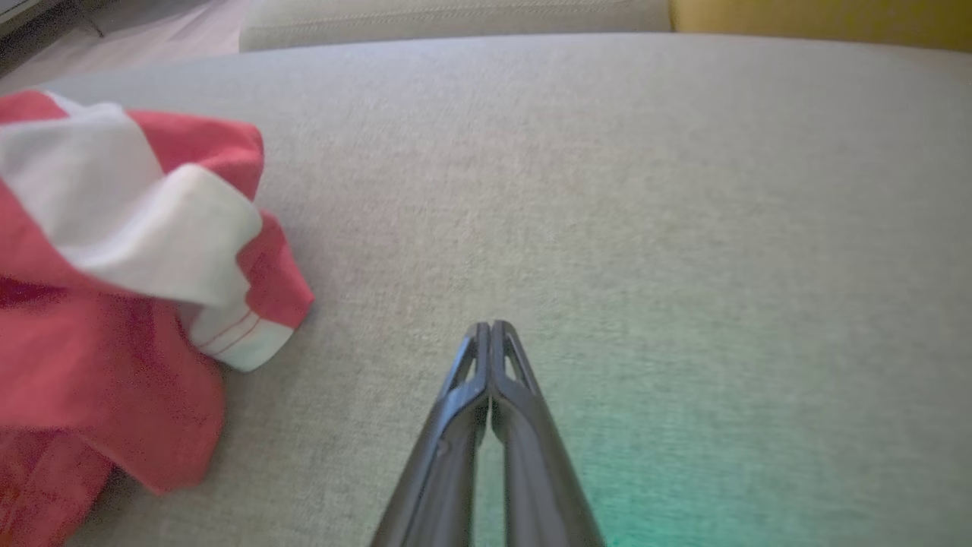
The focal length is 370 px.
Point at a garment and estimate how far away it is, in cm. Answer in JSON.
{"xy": [153, 286], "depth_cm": 8.9}
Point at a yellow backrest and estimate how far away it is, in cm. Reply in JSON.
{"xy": [831, 21], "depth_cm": 33.8}
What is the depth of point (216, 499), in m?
0.115
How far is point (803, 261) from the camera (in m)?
0.136
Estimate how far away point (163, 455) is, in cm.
10.4
